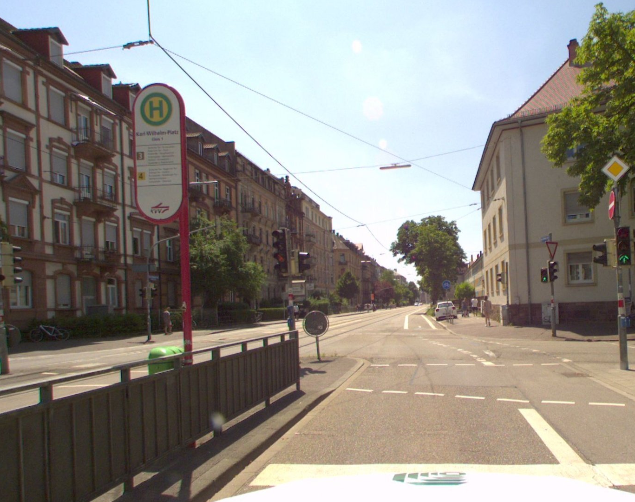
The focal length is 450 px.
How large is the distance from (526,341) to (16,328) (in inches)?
1024

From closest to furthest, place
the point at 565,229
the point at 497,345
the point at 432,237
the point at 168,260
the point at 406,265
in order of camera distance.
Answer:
1. the point at 497,345
2. the point at 565,229
3. the point at 168,260
4. the point at 432,237
5. the point at 406,265

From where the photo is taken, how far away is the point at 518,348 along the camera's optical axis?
42.2ft

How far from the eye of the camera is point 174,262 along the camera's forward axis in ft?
138

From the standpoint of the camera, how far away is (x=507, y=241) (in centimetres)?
2214

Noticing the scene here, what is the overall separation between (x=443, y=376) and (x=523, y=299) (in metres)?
14.6

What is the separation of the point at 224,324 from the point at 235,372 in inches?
1432

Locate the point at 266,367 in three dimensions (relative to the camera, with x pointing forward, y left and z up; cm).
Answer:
(648, 64, -161)

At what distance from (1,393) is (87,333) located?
28.6m

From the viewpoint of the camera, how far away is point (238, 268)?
39.6m

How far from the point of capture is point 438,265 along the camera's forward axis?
4983 centimetres

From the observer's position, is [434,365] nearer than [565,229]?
Yes

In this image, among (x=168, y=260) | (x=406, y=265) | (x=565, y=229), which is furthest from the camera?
(x=406, y=265)

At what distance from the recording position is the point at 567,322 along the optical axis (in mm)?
19650

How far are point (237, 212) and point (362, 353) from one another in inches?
1731

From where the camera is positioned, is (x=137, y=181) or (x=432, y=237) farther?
(x=432, y=237)

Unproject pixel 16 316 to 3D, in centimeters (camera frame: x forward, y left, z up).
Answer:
(2781, 1518, -362)

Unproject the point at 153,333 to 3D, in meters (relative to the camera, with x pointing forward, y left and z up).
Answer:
(32.57, 10.27, -5.50)

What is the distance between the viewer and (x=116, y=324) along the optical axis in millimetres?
30146

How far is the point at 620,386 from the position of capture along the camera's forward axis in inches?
262

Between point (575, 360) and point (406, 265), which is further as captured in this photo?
point (406, 265)

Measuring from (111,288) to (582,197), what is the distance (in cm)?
3148

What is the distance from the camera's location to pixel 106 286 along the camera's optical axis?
34946 millimetres
